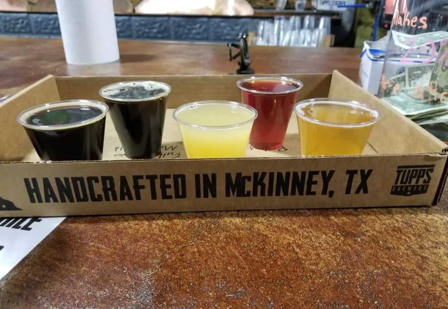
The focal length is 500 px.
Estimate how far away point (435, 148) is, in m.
0.37
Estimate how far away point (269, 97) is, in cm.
46.1
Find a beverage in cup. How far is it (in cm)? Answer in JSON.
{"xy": [66, 129], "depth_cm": 38.6}
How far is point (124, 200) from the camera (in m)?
0.37
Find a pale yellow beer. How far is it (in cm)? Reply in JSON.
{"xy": [334, 126], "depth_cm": 40.6}
